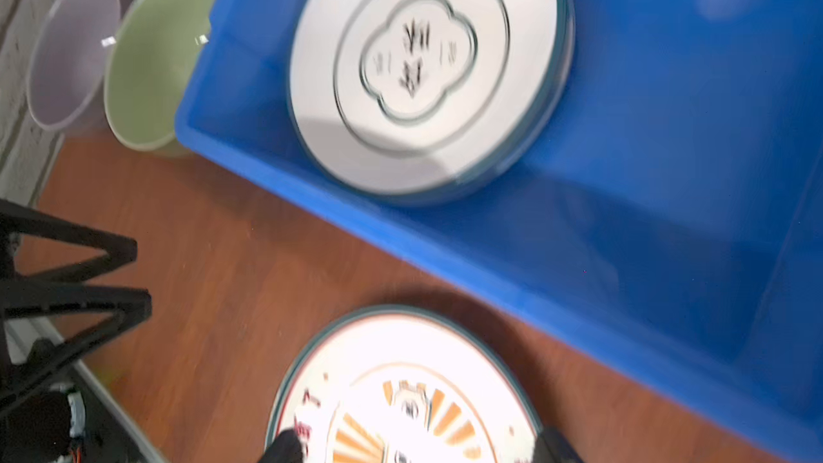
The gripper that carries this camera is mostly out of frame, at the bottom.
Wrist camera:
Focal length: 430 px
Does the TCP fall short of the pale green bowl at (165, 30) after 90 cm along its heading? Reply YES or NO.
NO
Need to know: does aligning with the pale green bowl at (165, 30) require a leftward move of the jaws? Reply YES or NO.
YES
